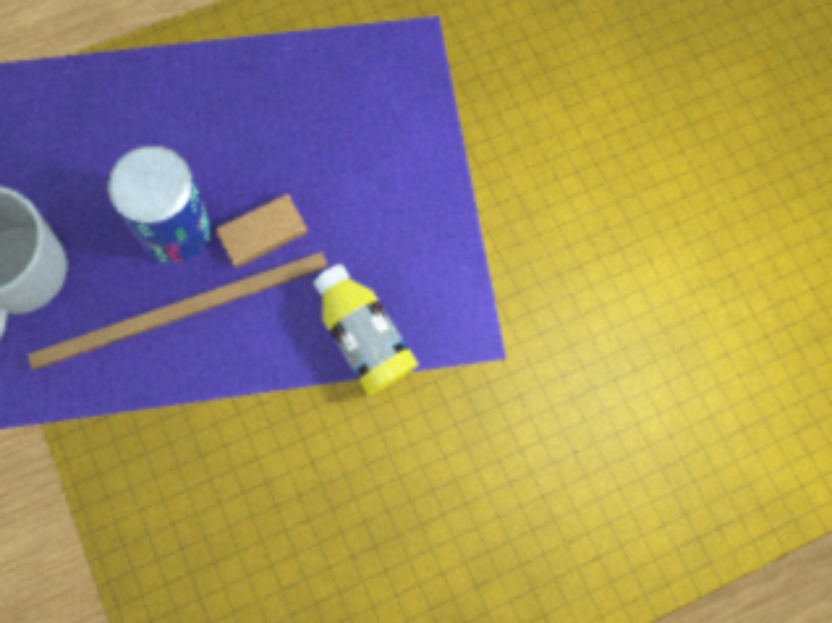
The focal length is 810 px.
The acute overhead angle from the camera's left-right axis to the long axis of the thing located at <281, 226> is 30°.
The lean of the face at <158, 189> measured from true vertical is 90°.
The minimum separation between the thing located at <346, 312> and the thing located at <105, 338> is 0.5 inches.
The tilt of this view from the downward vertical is 15°.
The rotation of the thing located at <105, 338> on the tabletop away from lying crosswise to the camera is 22°.
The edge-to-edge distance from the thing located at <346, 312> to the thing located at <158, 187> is 4.3 inches.
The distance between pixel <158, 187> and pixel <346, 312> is 7.4 inches.
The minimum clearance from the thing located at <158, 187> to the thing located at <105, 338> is 1.4 inches.
